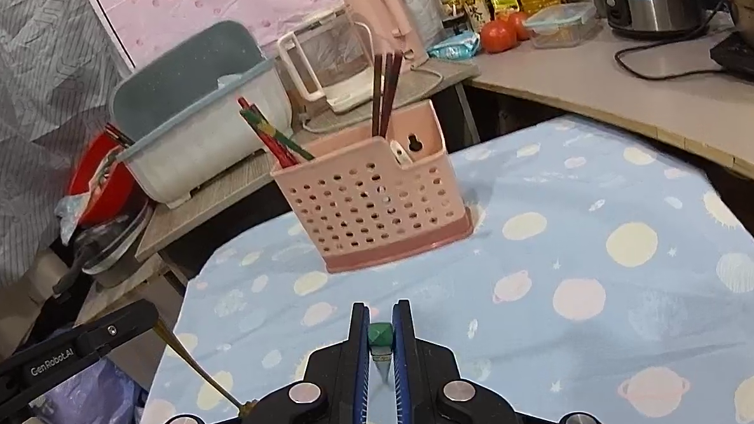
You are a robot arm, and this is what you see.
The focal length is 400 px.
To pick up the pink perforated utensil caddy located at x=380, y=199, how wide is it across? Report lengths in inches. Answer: Something like 7.2 inches.
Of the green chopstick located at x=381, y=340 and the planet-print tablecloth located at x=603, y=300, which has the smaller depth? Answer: Pretty sure it's the green chopstick.
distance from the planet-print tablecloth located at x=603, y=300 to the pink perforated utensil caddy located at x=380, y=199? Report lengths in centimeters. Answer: I get 24.4 centimeters.
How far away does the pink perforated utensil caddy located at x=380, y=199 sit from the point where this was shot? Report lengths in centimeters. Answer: The depth is 41.8 centimeters.
